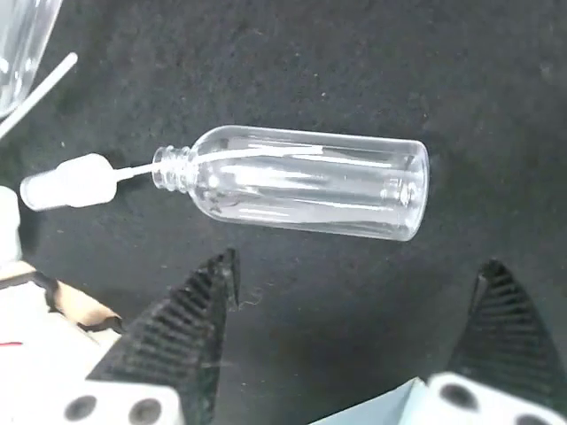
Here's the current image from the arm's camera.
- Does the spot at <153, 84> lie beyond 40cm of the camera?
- nope
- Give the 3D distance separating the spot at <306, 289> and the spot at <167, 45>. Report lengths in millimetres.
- That's roughly 139mm.
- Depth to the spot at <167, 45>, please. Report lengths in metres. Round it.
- Approximately 0.17m.
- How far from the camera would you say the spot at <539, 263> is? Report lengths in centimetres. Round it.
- Estimated at 20cm.
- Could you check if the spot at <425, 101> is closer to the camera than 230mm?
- yep
